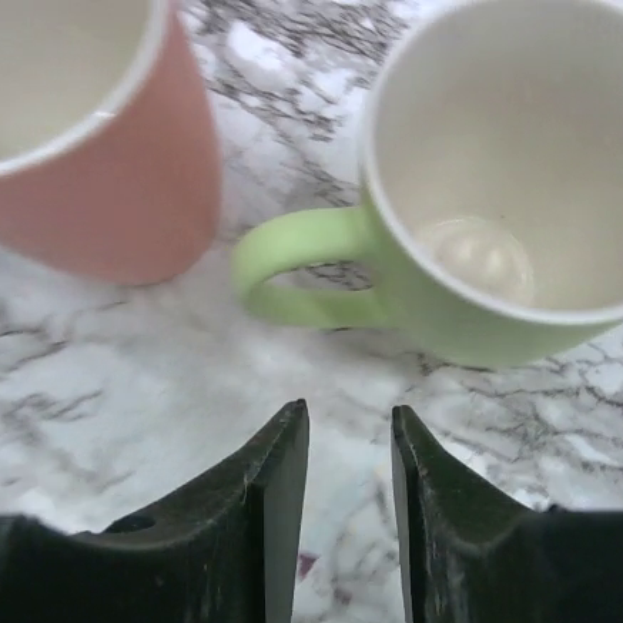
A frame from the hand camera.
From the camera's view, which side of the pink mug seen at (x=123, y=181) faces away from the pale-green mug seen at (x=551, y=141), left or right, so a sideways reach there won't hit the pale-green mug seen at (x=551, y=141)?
left
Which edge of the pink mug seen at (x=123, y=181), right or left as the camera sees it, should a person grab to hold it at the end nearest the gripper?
right
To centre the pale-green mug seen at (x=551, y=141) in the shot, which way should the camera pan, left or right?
right
